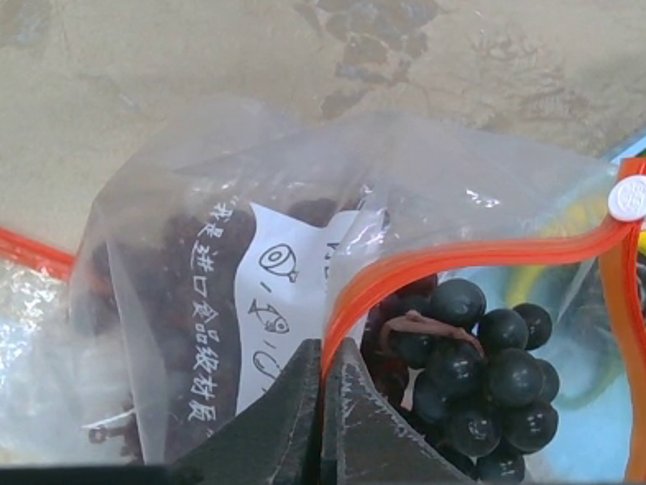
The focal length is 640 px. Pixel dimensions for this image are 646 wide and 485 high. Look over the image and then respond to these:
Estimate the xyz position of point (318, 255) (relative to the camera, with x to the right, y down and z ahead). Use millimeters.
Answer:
(-1, 4, 179)

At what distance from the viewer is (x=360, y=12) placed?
1.276 feet

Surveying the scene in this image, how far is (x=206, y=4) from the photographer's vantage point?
1.173ft

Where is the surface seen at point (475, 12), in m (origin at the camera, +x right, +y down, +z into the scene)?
(0.101, -0.153, 0.418)

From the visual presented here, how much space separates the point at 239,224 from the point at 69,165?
0.545 ft

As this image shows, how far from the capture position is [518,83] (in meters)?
0.420

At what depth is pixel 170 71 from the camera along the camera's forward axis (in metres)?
0.345

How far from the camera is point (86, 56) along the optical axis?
332 millimetres

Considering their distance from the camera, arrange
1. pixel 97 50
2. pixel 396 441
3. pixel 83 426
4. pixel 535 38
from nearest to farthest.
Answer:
pixel 396 441 → pixel 83 426 → pixel 97 50 → pixel 535 38

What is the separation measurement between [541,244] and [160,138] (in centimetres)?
23.0

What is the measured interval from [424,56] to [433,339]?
240 millimetres

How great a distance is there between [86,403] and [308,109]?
0.634 feet

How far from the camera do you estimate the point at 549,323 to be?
0.233m

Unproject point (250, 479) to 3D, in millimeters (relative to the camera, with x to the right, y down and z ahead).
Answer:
(-8, 26, 72)

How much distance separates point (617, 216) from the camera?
189 mm

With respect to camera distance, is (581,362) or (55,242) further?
(581,362)

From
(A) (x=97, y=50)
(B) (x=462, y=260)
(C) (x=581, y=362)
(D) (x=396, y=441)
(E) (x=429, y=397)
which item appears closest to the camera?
(D) (x=396, y=441)

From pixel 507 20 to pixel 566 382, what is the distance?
0.242 m

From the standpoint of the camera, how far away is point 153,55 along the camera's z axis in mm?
343

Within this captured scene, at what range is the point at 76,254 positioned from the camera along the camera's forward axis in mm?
315

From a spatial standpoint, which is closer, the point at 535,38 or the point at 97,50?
the point at 97,50

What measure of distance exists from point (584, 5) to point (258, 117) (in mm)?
265

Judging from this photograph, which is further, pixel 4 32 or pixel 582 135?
pixel 582 135
